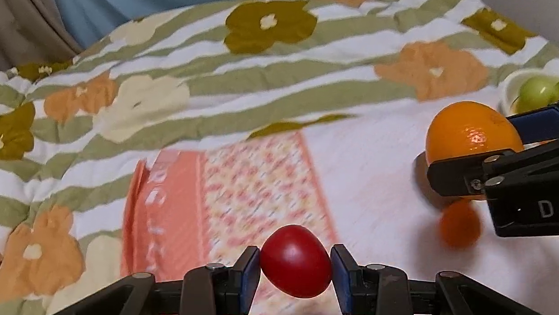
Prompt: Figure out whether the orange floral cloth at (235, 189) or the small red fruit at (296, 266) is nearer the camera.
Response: the small red fruit

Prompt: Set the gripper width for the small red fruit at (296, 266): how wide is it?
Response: 35 millimetres

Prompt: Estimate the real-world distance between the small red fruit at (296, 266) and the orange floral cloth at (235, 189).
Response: 191 millimetres

